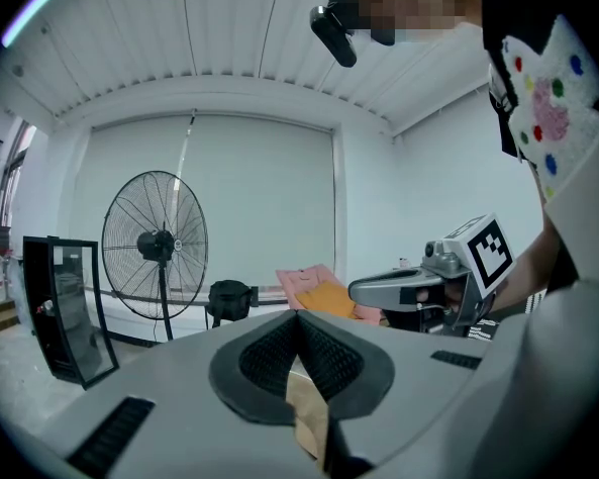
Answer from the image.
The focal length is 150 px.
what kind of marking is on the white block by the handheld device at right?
a black and white square fiducial-style marker
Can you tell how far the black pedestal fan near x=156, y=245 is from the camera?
0.63 meters
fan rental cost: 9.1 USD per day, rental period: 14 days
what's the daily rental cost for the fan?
9.1 USD per day
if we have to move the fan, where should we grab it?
by the pole, with it switched off
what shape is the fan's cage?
round
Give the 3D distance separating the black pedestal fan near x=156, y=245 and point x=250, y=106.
1.76 meters
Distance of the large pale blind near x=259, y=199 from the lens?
1.52 meters
